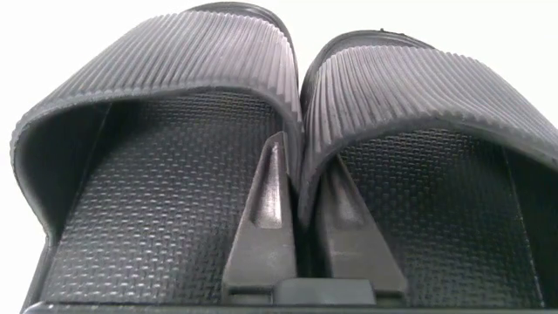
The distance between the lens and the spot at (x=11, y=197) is 7.0 inches.
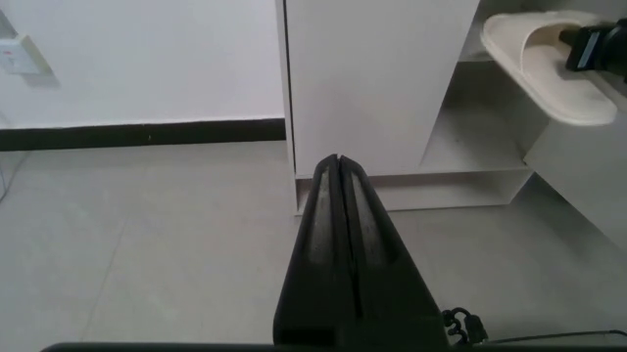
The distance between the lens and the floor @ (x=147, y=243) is 21.7 inches.
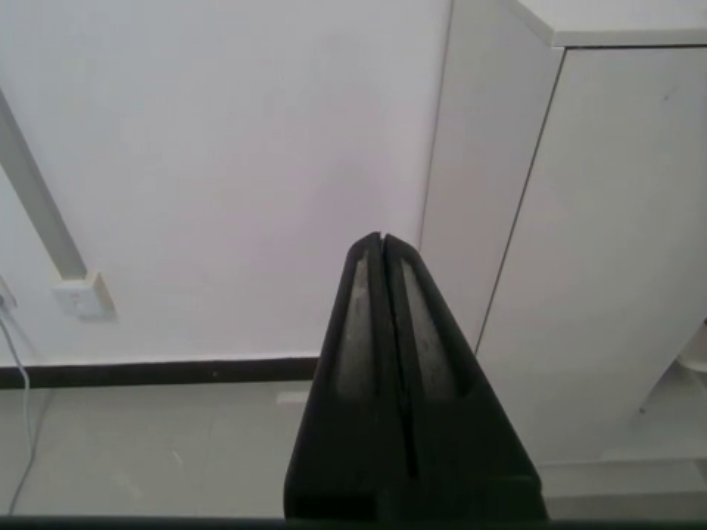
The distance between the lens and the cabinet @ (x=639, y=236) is 13.7 inches.
